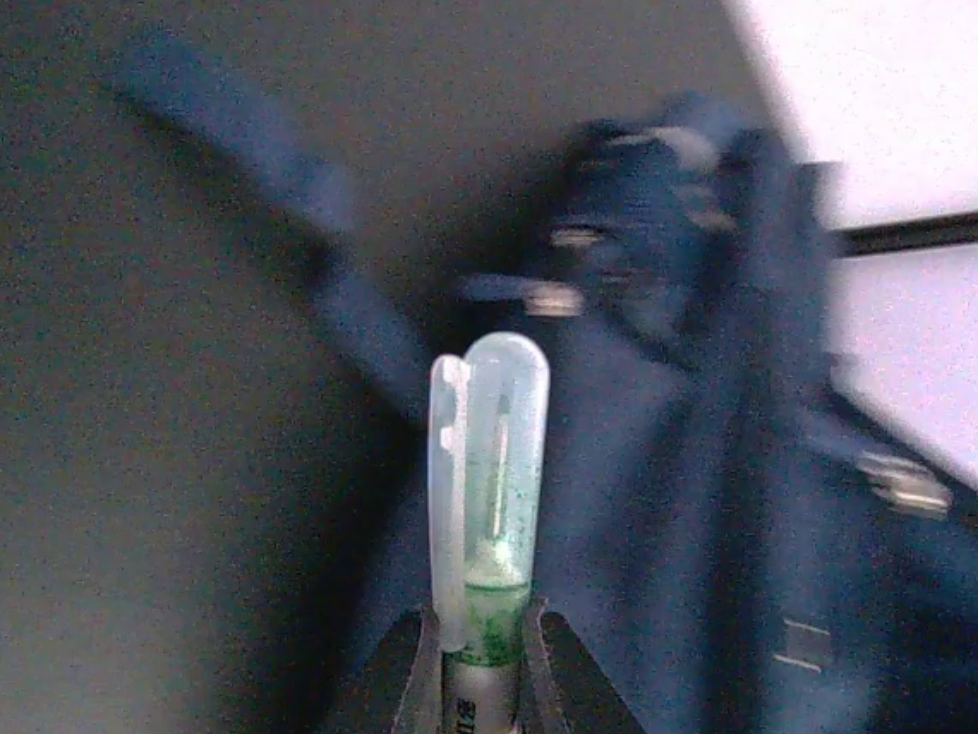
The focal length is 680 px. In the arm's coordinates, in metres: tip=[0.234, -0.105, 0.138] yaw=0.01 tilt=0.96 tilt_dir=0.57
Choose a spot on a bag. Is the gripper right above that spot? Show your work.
Bag: at (788, 587)
Where the gripper would land: (103, 531)
Gap right in the image ≈ 0.124 m
Gap up in the image ≈ -0.014 m
Image right, in the arm's axes = (cos(yaw), sin(yaw)) = (cos(0.01), sin(0.01)) = (1.000, 0.010)
Image up, in the arm's axes = (-sin(yaw), cos(yaw)) = (-0.010, 1.000)
Move = gap right × image right + gap up × image up = 0.124 × (1.000, 0.010) + (-0.014) × (-0.010, 1.000) = (0.124, -0.013) m
Goal = tip + move = (0.234, -0.105) + (0.124, -0.013) = (0.358, -0.118) m
Distance to move = √(0.124² + (-0.013)²) = 0.125 m
Lined up (within 0.02 m)? 0.125 ≥ 0.02, so no
